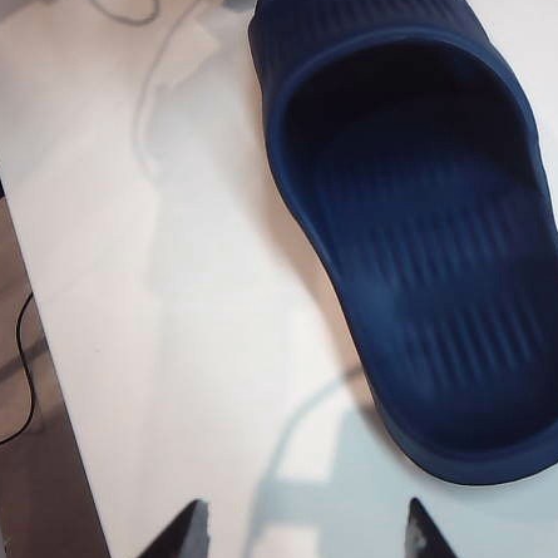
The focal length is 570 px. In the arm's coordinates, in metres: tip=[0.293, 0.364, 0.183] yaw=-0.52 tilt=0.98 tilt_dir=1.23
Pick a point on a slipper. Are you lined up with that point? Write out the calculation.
Slipper: at (401, 134)
Where the gripper would land if lowered straight down: (433, 527)
Error right in the picture ≈ -0.004 m
Error up in the picture ≈ 0.159 m
Picture right, in the arm's axes = (cos(yaw), sin(yaw)) = (cos(-0.52), sin(-0.52)) = (0.868, -0.497)
Picture up, in the arm's axes = (-sin(yaw), cos(yaw)) = (0.497, 0.868)
Move = error right × picture right + error up × picture up = -0.004 × (0.868, -0.497) + 0.159 × (0.497, 0.868) = (0.076, 0.140) m
Goal = tip + move = (0.293, 0.364) + (0.076, 0.140) = (0.369, 0.504) m
Distance to move = √(0.076² + 0.140²) = 0.159 m
Lined up (within 0.02 m)? 0.159 ≥ 0.02, so no
